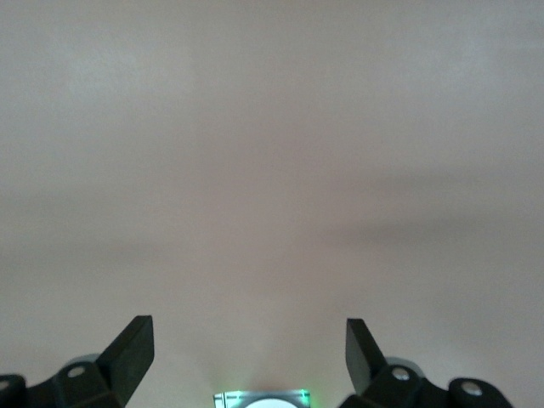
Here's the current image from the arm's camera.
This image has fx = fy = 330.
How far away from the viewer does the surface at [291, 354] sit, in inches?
The camera is 25.1 in from the surface at [291, 354].
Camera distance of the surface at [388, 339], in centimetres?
62.5 cm or so.
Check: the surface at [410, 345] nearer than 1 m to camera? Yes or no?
yes
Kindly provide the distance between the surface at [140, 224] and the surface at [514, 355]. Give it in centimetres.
They're about 74.9 cm apart.
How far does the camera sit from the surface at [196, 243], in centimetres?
57.4 cm.
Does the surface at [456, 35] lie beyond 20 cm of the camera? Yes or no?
yes
